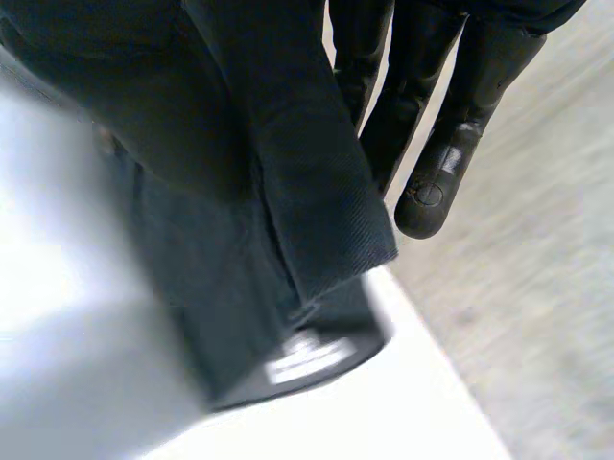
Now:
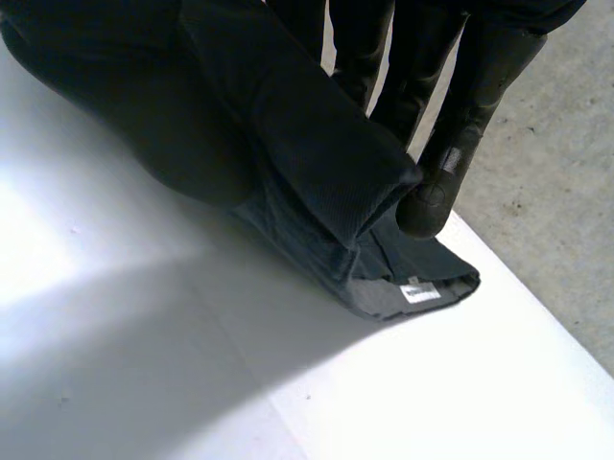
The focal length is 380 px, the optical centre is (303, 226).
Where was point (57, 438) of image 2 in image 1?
out of view
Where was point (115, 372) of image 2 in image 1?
out of view
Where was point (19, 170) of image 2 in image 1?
out of view
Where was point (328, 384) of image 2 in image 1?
out of view
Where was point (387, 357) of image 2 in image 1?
out of view
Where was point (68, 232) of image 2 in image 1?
out of view
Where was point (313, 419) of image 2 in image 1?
out of view
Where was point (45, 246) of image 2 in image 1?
out of view
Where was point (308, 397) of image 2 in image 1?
out of view
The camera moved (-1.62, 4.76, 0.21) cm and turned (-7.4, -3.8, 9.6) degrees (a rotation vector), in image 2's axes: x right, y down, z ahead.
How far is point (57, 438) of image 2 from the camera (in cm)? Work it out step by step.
In image 1: out of view, so can't triangulate
Depth by eye ≈ 12.9 cm
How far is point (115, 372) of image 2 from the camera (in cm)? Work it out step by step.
In image 1: out of view, so can't triangulate
Depth by eye ≈ 15.4 cm
